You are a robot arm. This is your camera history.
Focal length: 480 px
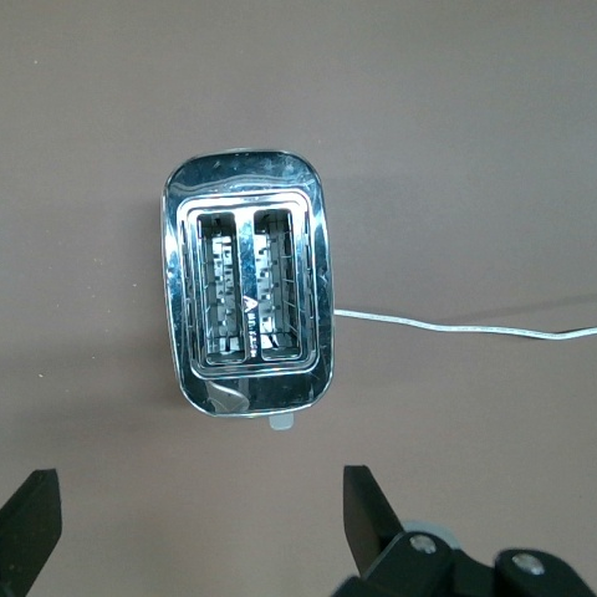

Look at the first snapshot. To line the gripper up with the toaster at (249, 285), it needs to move 0.03 m to the right.
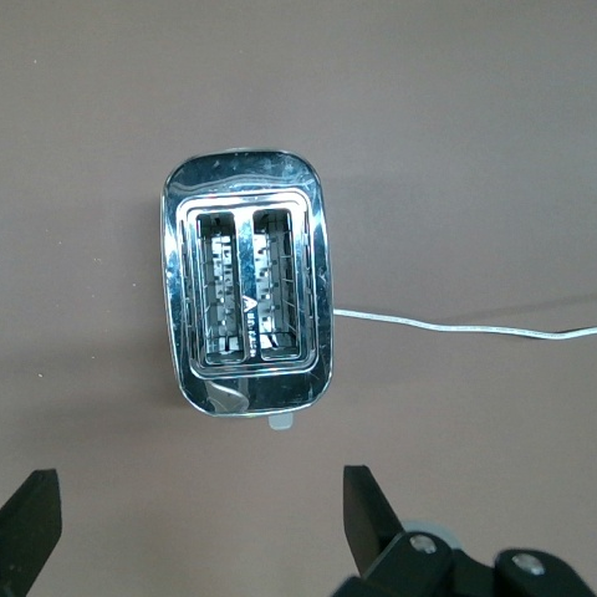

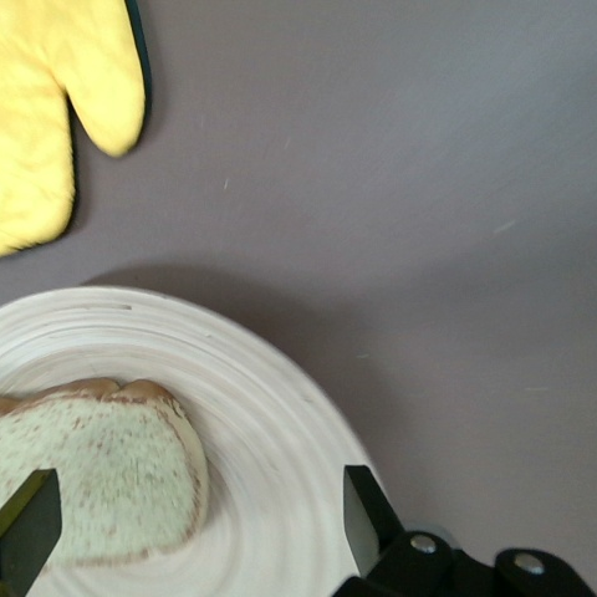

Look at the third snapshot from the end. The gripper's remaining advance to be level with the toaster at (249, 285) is 0.29 m.
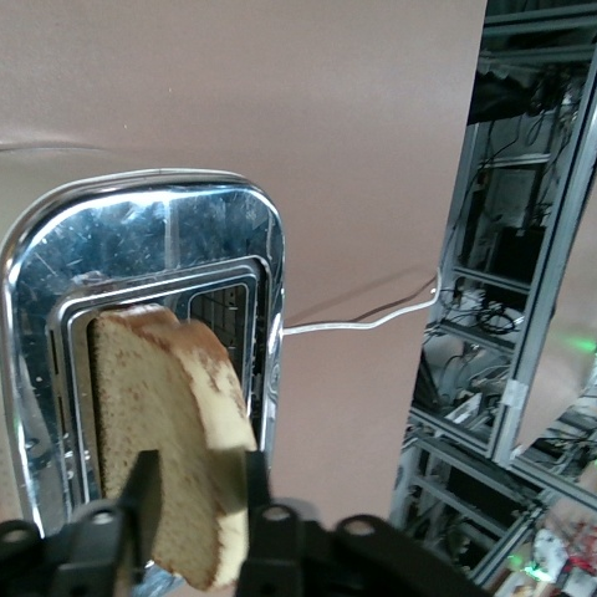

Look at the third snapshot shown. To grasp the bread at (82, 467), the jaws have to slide left.
